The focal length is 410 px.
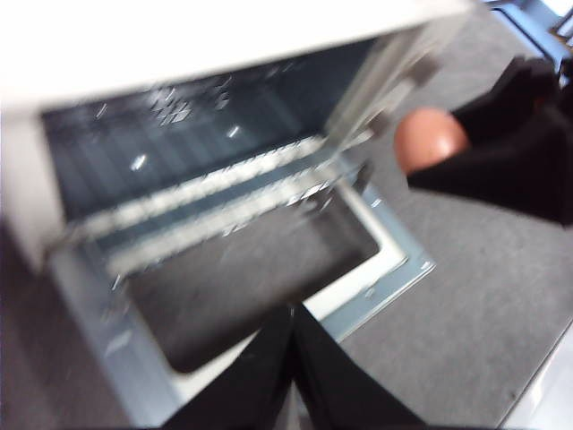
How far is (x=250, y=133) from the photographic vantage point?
16.36 inches

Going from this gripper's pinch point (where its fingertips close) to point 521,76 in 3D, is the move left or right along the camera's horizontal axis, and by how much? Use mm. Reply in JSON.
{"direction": "right", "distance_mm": 128}

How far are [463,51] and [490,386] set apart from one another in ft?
1.863

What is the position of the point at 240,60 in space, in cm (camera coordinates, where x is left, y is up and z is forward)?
(2.7, 7.9, 20.9)

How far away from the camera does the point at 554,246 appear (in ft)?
1.816

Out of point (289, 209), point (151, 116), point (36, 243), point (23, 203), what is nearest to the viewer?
point (23, 203)

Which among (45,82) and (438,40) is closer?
(45,82)

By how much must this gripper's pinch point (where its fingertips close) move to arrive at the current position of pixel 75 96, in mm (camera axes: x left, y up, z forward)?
(90, 78, 44)

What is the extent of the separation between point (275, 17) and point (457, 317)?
355 mm

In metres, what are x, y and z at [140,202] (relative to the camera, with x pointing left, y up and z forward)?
(0.122, 0.010, 0.325)

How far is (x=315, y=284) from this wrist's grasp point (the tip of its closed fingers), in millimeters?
274

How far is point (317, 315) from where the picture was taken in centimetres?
33.6

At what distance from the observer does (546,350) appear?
0.459m

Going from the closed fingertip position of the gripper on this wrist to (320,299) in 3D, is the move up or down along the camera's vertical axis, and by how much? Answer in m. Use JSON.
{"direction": "down", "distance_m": 0.042}

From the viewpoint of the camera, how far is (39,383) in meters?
0.279

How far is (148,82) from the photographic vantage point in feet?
0.607

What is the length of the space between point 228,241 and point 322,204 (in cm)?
11.8

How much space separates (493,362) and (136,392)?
0.351 meters

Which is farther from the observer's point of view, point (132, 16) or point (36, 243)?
point (36, 243)

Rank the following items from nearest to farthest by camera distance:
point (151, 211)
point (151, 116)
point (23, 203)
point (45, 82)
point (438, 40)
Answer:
point (45, 82) < point (23, 203) < point (151, 211) < point (438, 40) < point (151, 116)

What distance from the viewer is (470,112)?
0.246m

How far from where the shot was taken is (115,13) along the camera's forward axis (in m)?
0.188

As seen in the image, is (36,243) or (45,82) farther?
(36,243)

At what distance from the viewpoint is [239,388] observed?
3.04 inches

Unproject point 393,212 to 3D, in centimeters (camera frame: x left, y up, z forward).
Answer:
(-11.8, 0.3, 47.7)

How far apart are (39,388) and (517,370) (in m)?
0.440

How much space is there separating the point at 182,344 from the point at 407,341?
0.708 ft
